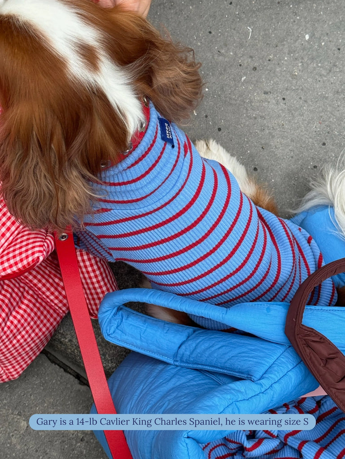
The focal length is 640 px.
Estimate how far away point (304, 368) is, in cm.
68.4
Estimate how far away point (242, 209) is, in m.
0.735
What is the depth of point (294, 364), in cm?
68.2
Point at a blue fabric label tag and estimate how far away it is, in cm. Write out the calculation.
Pixel: (166, 131)
Edges: (161, 118), (172, 146)
Size in the image = √((172 − 161)² + (146 − 118)²) = 30 px
Physical size ≈ 3.3 cm
Depth = focal length × physical size ÷ size in the image = 640 × 3.3 ÷ 30 = 70.4 cm
